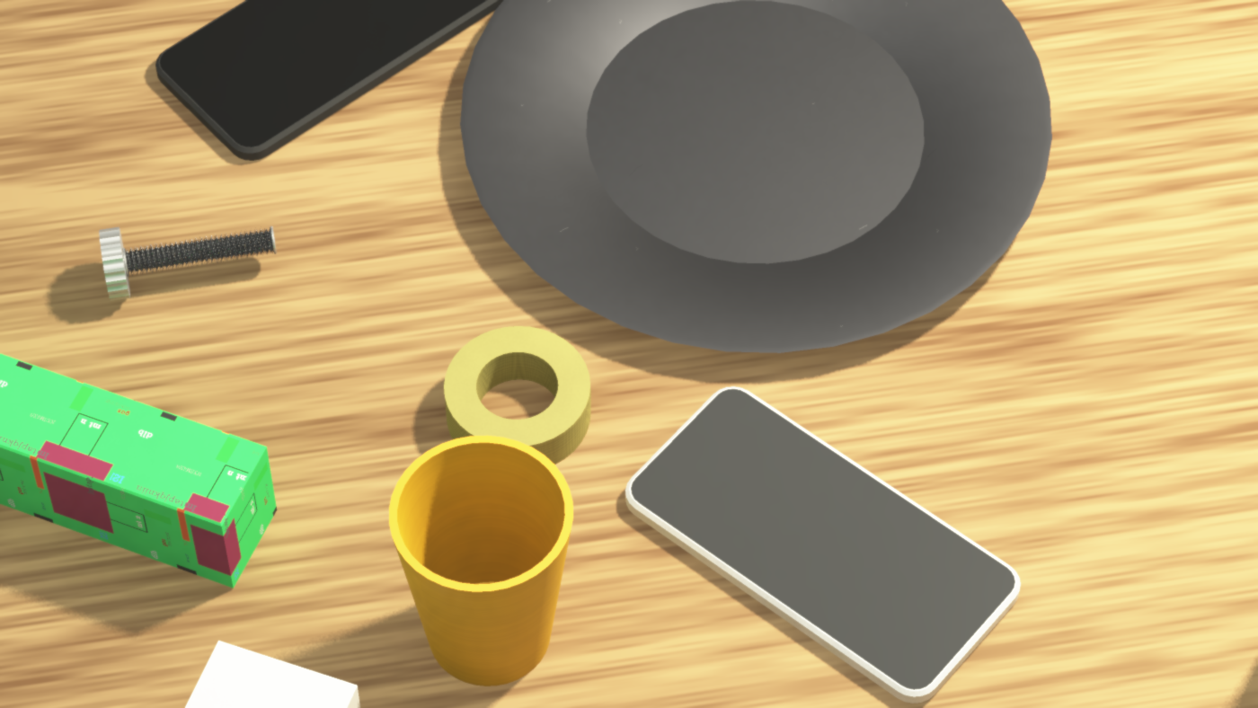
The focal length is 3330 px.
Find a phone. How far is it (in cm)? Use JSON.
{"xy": [823, 544], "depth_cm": 126.5}
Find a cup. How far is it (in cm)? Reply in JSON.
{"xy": [483, 538], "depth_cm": 124.1}
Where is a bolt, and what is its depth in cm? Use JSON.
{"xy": [172, 255], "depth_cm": 133.3}
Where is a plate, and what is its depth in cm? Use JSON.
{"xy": [757, 158], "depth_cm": 137.8}
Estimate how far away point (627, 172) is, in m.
1.37
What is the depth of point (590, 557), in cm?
127.1
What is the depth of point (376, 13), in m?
1.42
